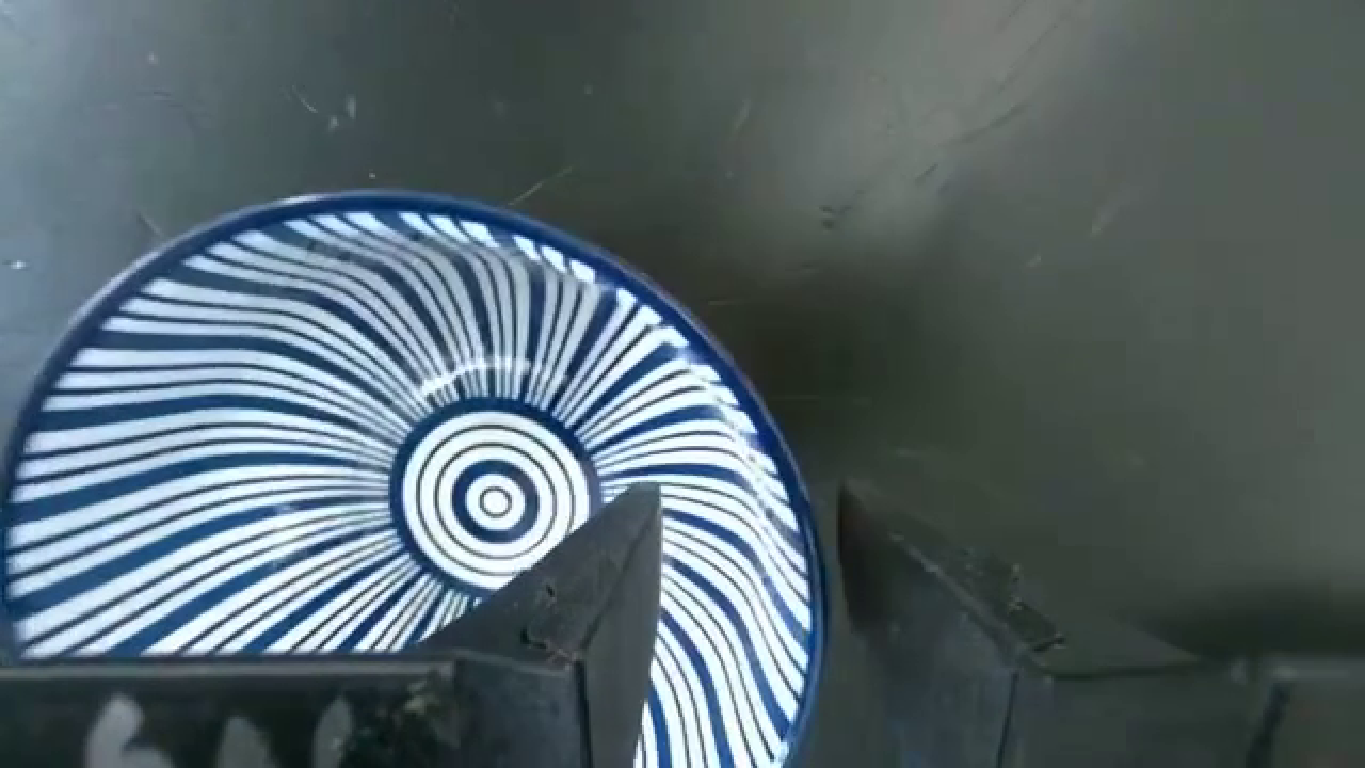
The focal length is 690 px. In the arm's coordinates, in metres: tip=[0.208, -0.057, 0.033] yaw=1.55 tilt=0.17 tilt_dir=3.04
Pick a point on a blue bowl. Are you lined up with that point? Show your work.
Blue bowl: pixel (367, 385)
Spot straight below the gripper: (737, 457)
Offset right in the picture ~ -0.074 m
Offset up in the picture ~ 0.014 m
Picture right, in the arm's axes = (cos(yaw), sin(yaw)) = (cos(1.55), sin(1.55)) = (0.021, 1.000)
Picture up, in the arm's axes = (-sin(yaw), cos(yaw)) = (-1.000, 0.021)
Move = offset right * picture right + offset up * picture up = -0.074 * (0.021, 1.000) + 0.014 * (-1.000, 0.021) = (-0.016, -0.074) m
Goal = tip + move = (0.208, -0.057) + (-0.016, -0.074) = (0.192, -0.131) m
Length of the move = sqrt((-0.016)**2 + (-0.074)**2) = 0.076 m
Lined up (within 0.02 m)? 0.076 >= 0.02, so no
